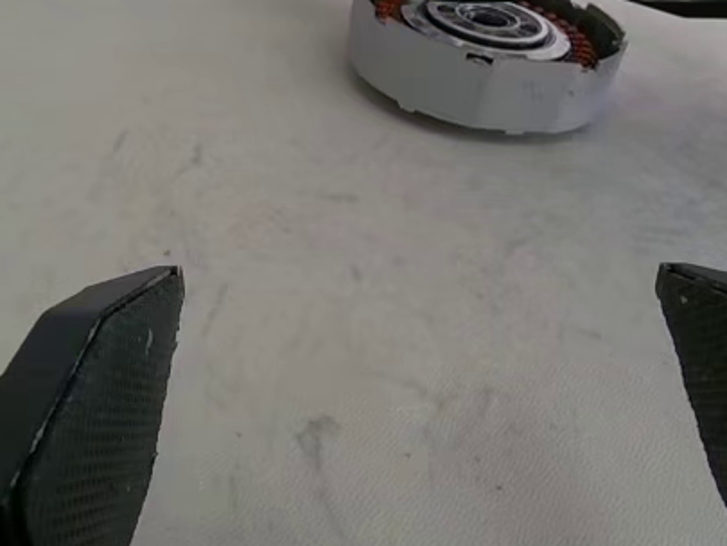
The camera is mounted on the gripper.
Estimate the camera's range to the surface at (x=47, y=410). 6.4 centimetres
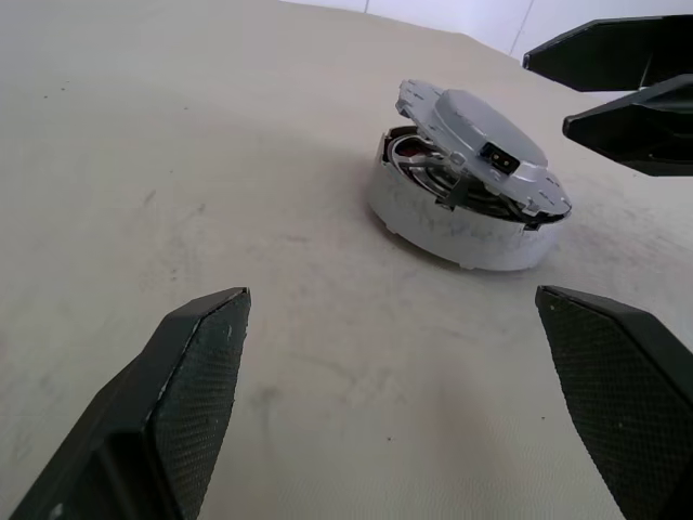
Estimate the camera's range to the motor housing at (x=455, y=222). 17.0 centimetres
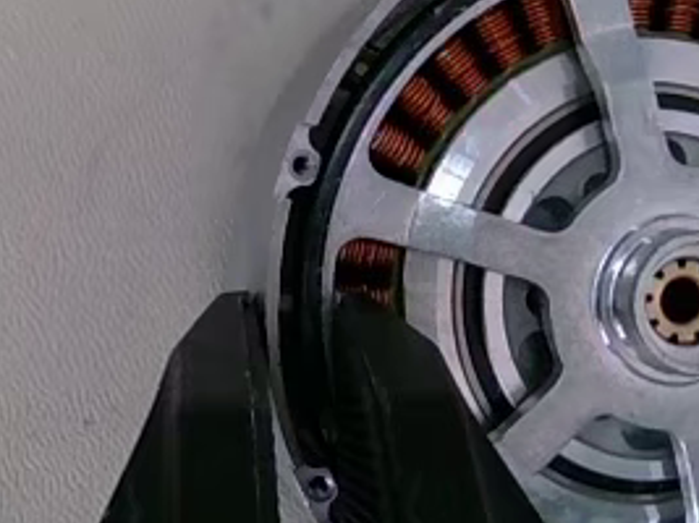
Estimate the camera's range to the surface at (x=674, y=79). 11.4 centimetres
